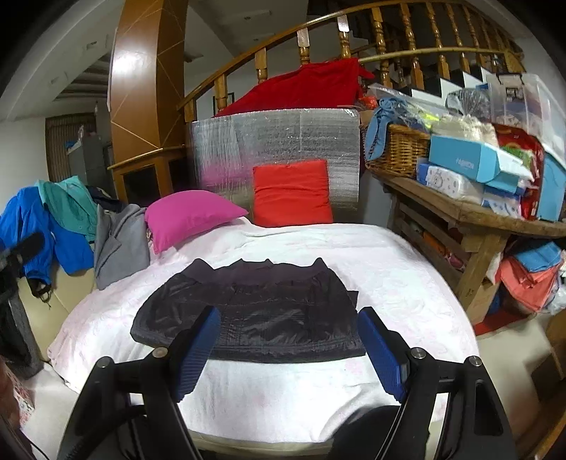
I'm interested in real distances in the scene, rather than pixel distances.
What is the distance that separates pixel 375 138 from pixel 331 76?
570 mm

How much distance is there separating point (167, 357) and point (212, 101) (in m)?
1.473

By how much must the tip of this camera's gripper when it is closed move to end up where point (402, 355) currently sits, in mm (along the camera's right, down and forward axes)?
(46, 7, -57)

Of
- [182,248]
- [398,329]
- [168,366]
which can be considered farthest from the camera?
[182,248]

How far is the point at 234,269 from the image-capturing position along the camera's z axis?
2.039ft

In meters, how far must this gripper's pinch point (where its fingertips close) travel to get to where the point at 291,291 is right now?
0.399

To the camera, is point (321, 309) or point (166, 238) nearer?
point (321, 309)

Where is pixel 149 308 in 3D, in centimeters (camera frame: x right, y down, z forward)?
(-34.2, 14.7, 45.2)

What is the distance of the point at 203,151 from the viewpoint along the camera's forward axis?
1135 mm

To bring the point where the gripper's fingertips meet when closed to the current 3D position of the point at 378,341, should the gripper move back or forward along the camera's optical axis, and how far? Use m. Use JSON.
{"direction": "back", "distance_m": 0.044}

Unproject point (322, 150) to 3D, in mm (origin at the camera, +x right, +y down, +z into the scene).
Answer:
(200, -554, 1121)

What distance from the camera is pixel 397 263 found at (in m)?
0.683

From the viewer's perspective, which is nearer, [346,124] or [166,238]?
[166,238]

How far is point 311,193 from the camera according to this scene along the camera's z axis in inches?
43.20

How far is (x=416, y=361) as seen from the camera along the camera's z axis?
0.217ft

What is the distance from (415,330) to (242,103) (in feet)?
4.238

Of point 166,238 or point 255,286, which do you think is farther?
point 166,238

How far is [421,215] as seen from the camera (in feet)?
3.205

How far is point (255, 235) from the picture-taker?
91.4 cm

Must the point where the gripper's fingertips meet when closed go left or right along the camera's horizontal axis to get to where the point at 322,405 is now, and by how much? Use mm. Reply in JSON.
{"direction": "right", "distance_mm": 62}

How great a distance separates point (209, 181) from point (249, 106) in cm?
51.6

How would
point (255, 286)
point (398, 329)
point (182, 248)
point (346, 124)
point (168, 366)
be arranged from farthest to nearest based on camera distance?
point (346, 124), point (182, 248), point (255, 286), point (398, 329), point (168, 366)

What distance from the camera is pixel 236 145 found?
1123 millimetres

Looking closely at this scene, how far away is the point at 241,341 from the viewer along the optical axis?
0.390 metres

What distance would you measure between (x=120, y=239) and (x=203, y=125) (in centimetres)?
77.3

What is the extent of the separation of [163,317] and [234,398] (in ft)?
0.823

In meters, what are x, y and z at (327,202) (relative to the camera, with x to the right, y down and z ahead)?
(0.211, -0.246, 1.109)
